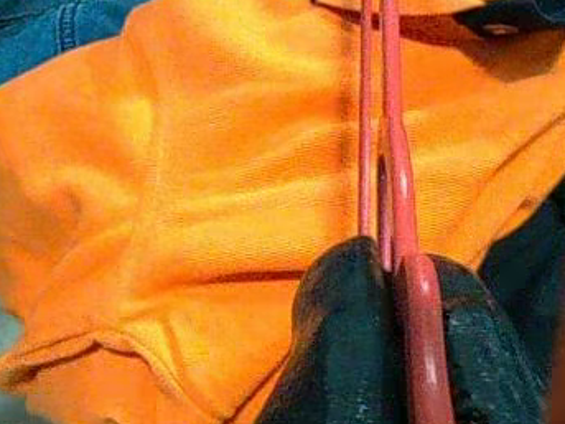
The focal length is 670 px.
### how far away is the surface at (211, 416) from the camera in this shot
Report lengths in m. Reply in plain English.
Along the camera's viewing axis, the surface at (211, 416) is 0.200 m out.

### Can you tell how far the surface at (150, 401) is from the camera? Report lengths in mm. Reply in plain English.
The z-distance from the camera to the surface at (150, 401) is 207 mm.

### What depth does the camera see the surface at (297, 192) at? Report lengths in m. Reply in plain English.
The surface at (297, 192) has a depth from the camera of 0.221 m.

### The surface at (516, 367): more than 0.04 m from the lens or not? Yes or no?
Yes.

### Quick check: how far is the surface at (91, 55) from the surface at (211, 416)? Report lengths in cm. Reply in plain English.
Going straight from the surface at (91, 55) to the surface at (211, 416) covers 16.0 cm.

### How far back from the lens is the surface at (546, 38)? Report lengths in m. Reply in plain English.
The distance between the lens and the surface at (546, 38) is 0.253 m.

